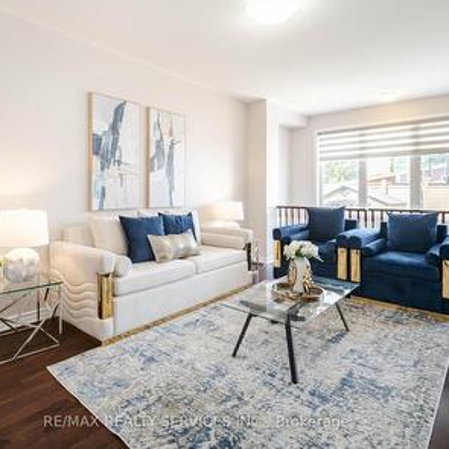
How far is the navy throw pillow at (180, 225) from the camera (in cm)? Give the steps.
Edge pixels: (162, 224), (194, 224)
Physical size ≈ 34.5 cm
Size in the image = 194 - 162 = 32 px
Focal length ≈ 330 px
Distance = focal length × physical size / size in the image = 330 × 34.5 / 32 = 355.8 cm
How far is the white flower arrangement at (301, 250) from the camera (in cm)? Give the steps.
Edge pixels: (283, 249), (318, 250)
Physical size ≈ 27.1 cm
Size in the image = √((318 - 283)² + (250 - 249)²) = 35 px
Distance = focal length × physical size / size in the image = 330 × 27.1 / 35 = 255.5 cm
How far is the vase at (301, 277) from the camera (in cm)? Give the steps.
Edge pixels: (299, 257), (299, 293)
Physical size ≈ 27.6 cm
Size in the image = 293 - 257 = 36 px
Distance = focal length × physical size / size in the image = 330 × 27.6 / 36 = 253.0 cm
